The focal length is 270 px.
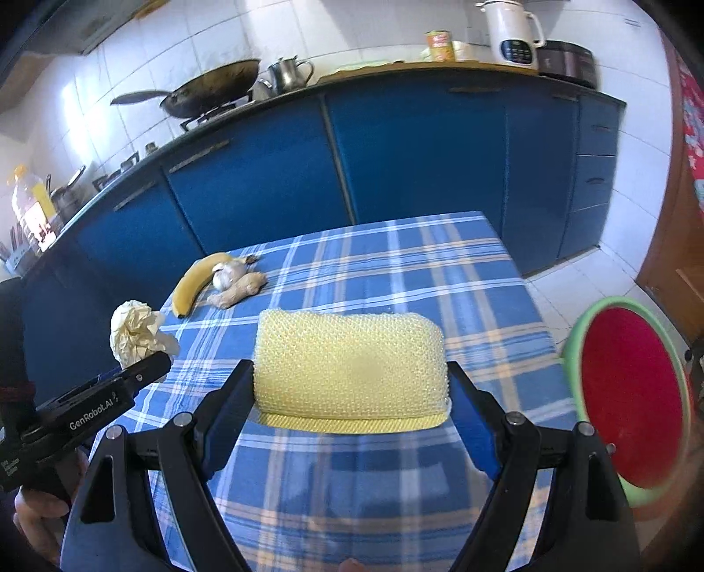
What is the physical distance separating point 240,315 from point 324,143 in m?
0.400

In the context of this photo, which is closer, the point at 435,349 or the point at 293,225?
the point at 435,349

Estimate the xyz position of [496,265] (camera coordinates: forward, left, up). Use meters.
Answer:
(0.290, -0.176, 0.031)

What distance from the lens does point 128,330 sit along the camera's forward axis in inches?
6.04

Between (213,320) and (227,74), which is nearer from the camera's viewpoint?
(213,320)

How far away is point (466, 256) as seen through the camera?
1.030 feet

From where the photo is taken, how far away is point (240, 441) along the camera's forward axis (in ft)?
0.658

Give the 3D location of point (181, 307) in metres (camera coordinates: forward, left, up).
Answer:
(0.347, 0.253, -0.024)

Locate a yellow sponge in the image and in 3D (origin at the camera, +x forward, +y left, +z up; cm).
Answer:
(350, 365), at (10.4, 0.0, -2.9)

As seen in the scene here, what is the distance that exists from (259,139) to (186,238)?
0.977 ft

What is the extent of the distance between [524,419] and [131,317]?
23.9 centimetres

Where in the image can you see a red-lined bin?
(629, 405)

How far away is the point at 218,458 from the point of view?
2.57 inches

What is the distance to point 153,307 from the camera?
25.90 inches

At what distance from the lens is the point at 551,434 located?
2.38 inches

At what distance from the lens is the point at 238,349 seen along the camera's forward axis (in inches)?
11.30

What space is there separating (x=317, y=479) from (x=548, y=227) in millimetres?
1057

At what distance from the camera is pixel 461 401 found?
0.089 metres

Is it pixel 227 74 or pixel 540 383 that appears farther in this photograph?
pixel 227 74
